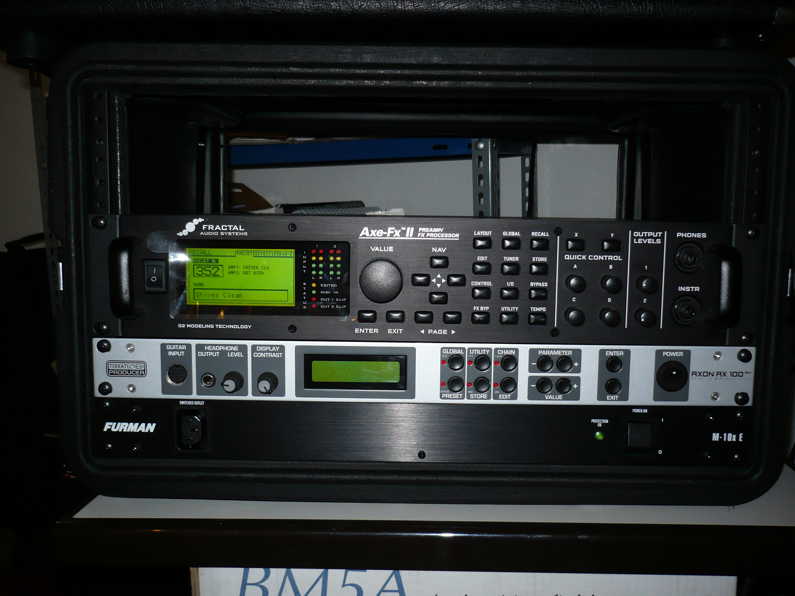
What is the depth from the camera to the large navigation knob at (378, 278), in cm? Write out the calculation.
Edges: (380, 258), (380, 303)
True size parallel to the image plane: about 3.2 cm
Size in pixels = 303 - 258 = 45 px
Focal length: about 800 px
Distance from the camera = focal length * true size / size in pixels = 800 * 3.2 / 45 = 56.9 cm
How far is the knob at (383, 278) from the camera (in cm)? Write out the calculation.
Edges: (380, 258), (380, 303)
True size parallel to the image plane: about 3.2 cm
Size in pixels = 303 - 258 = 45 px
Distance from the camera = focal length * true size / size in pixels = 800 * 3.2 / 45 = 56.9 cm
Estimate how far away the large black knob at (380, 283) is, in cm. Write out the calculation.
Edges: (380, 258), (380, 303)
True size parallel to the image plane: about 3.1 cm
Size in pixels = 303 - 258 = 45 px
Distance from the camera = focal length * true size / size in pixels = 800 * 3.1 / 45 = 55.1 cm
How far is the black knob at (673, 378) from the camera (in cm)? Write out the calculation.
Edges: (655, 376), (688, 376)
True size parallel to the image plane: about 2.3 cm
Size in pixels = 688 - 655 = 33 px
Distance from the camera = focal length * true size / size in pixels = 800 * 2.3 / 33 = 55.8 cm
